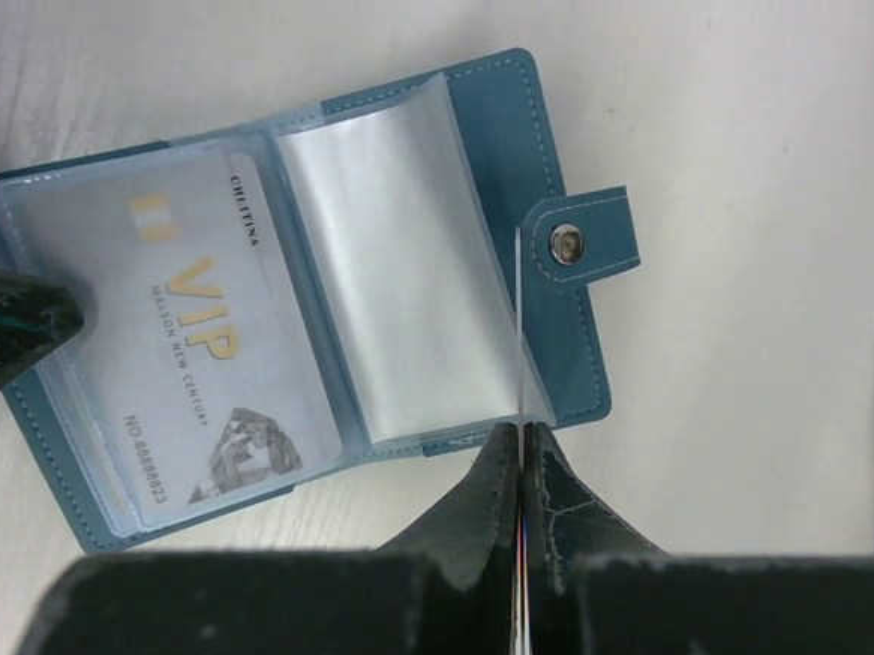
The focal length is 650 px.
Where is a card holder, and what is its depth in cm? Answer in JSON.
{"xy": [369, 337], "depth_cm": 18.7}
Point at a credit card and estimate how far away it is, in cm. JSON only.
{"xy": [188, 366], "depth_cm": 17.2}
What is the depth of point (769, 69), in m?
0.236
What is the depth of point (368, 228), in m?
0.174
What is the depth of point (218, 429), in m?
0.178
